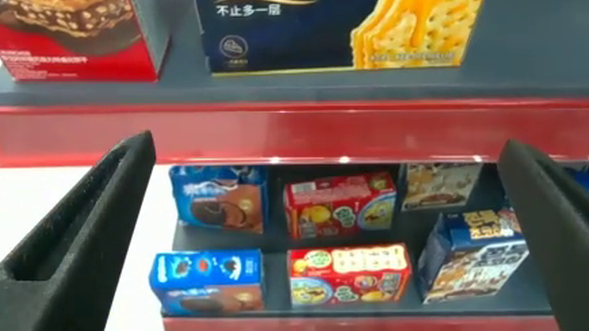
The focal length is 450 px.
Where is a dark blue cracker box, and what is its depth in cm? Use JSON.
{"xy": [205, 281], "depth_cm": 51.6}
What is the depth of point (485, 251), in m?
0.48
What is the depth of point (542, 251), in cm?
10.5
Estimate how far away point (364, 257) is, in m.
0.53
